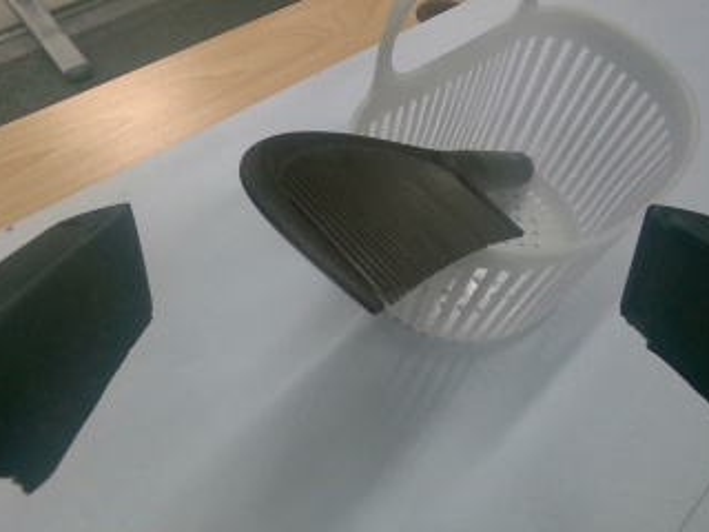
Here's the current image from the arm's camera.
Find a white basket and give the pixel. (594,142)
